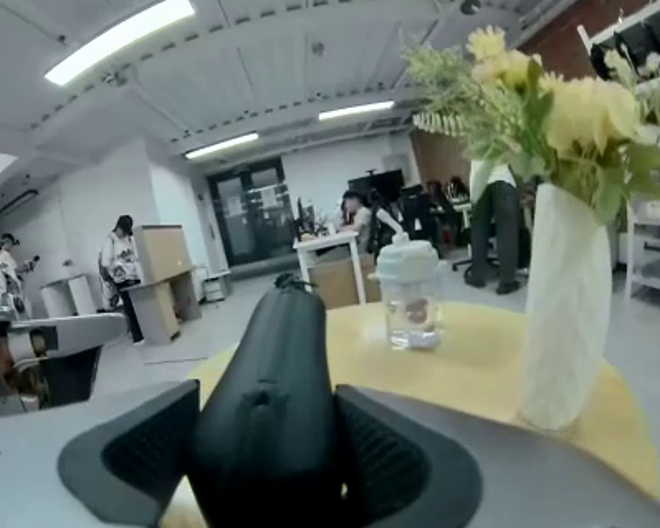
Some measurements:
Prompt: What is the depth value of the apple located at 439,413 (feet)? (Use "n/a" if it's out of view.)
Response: n/a

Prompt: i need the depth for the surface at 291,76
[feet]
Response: About 9.8 feet.

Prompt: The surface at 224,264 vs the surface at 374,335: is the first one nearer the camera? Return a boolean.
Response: False

